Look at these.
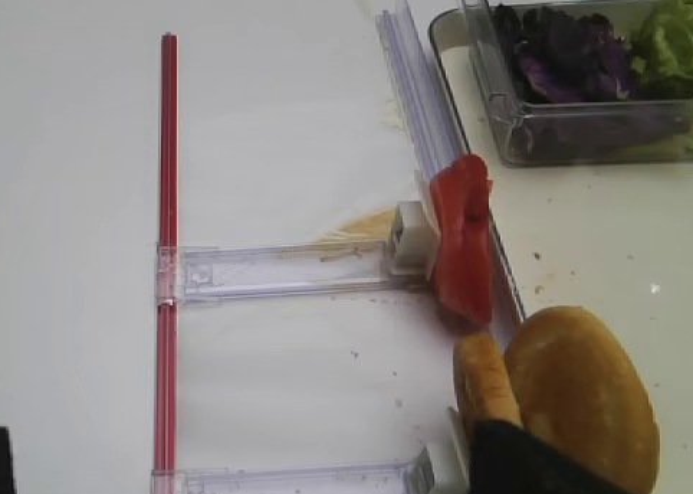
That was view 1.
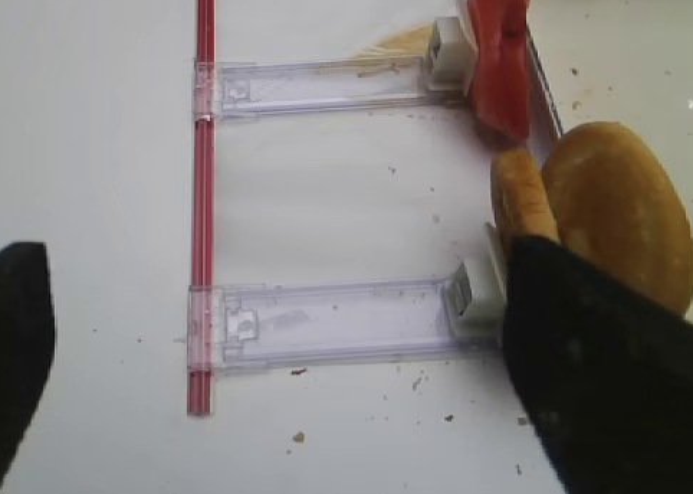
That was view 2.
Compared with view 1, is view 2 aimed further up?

no

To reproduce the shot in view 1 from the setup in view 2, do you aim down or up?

up

